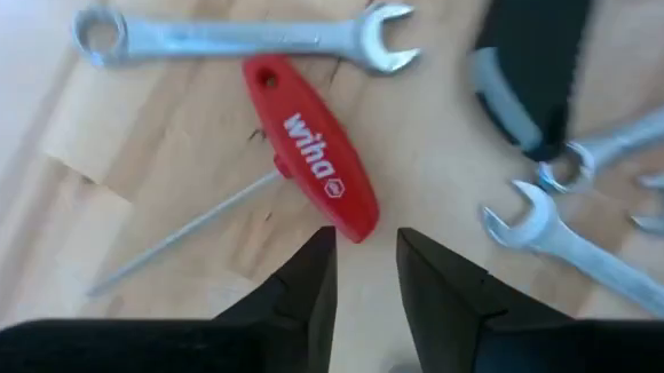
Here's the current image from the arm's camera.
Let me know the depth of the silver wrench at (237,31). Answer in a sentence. Measured from the camera, the silver wrench at (237,31) is 14.3 cm away.
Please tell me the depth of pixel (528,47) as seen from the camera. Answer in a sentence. Pixel (528,47) is at a depth of 11.9 cm.
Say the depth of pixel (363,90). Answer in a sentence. Pixel (363,90) lies at roughly 14.4 cm from the camera.
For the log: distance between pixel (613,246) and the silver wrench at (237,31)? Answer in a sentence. distance from pixel (613,246) to the silver wrench at (237,31) is roughly 16.9 cm
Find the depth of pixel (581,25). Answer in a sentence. Measured from the camera, pixel (581,25) is 11.9 cm away.
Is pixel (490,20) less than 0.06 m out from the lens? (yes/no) No.
